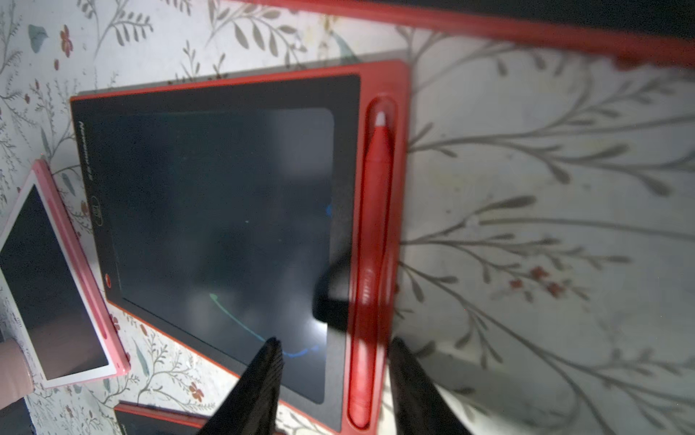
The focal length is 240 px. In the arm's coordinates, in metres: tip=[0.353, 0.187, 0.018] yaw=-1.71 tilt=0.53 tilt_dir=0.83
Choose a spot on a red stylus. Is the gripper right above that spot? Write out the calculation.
Red stylus: pixel (377, 160)
Spot straight below the gripper: (343, 344)
Offset right in the picture ≈ 0.013 m
Offset up in the picture ≈ 0.068 m
Picture right, in the arm's axes = (cos(yaw), sin(yaw)) = (cos(-1.71), sin(-1.71)) = (-0.139, -0.990)
Picture up, in the arm's axes = (-sin(yaw), cos(yaw)) = (0.990, -0.139)
Move = offset right × picture right + offset up × picture up = 0.013 × (-0.139, -0.990) + 0.068 × (0.990, -0.139) = (0.066, -0.022) m
Target = tip + move = (0.353, 0.187) + (0.066, -0.022) = (0.419, 0.165) m
Distance to move = √(0.066² + (-0.022)²) = 0.070 m
Lined up (within 0.02 m)? 0.070 ≥ 0.02, so no
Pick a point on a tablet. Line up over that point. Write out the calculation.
Tablet: pixel (73, 346)
Spot straight below the gripper: (343, 344)
Offset right in the picture ≈ -0.303 m
Offset up in the picture ≈ -0.105 m
Picture right, in the arm's axes = (cos(yaw), sin(yaw)) = (cos(-1.71), sin(-1.71)) = (-0.139, -0.990)
Picture up, in the arm's axes = (-sin(yaw), cos(yaw)) = (0.990, -0.139)
Move = offset right × picture right + offset up × picture up = -0.303 × (-0.139, -0.990) + (-0.105) × (0.990, -0.139) = (-0.062, 0.315) m
Target = tip + move = (0.353, 0.187) + (-0.062, 0.315) = (0.291, 0.502) m
Distance to move = √((-0.062)² + 0.315²) = 0.321 m
Lined up before the move (within 0.02 m)? 0.321 ≥ 0.02, so no
